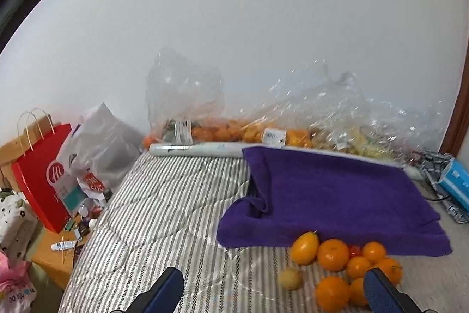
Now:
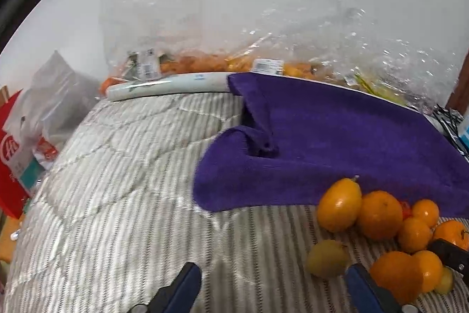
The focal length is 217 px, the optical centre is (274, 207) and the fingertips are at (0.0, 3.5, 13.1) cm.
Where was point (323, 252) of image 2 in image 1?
[286, 275]
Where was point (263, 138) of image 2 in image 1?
[261, 204]
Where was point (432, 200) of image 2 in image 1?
[380, 242]
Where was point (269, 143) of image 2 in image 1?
[266, 206]
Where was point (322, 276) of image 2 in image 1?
[288, 288]
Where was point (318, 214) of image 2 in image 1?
[291, 252]
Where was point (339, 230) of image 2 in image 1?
[303, 262]
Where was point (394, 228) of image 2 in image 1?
[341, 263]
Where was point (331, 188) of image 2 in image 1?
[299, 237]
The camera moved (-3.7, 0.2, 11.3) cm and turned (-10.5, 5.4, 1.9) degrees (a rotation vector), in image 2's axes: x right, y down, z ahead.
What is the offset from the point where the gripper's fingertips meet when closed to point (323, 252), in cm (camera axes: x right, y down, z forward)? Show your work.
Match in image 1: (286, 275)
Lens distortion: small
With the camera's turn undone = (286, 275) rotated by (10.5, -5.4, -1.9) degrees = (267, 233)
Shift in x = 267 − 323 = -56 px
Pixels from centre = 267 − 274 = -7 px
Depth = (focal length × move right − pixels from centre × move ahead) / shift = (217 × (-3.7) − (-7) × 11.3) / (-56) = (-802.9 − (-79.1)) / (-56) = -723.8 / (-56) = 12.9 cm
Right of the camera = (x − centre x) × depth / focal length = (323 − 274) × 12.9 / 217 = 2.9 cm
Down from the camera = (y − centre y) × depth / focal length = (252 − 207) × 12.9 / 217 = 2.7 cm
Offset = (right, down, depth) − fingertips = (2.9, 2.7, 12.9) − (0.0, 3.5, 13.1) = (2.9, -0.8, -0.2) cm
Would the fingertips close on that exact spot? maybe
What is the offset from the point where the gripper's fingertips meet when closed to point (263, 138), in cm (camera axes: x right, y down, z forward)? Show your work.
Match in image 1: (261, 204)
Lens distortion: too large to triangulate
Depth ≈ 19.1 cm
Right of the camera ≈ -1.0 cm
Down from the camera ≈ -6.3 cm
Offset = (right, down, depth) − fingertips = (-1.0, -6.3, 19.1) − (0.0, 3.5, 13.1) = (-1.0, -9.8, 6.0) cm
Would the fingertips close on that exact spot? no
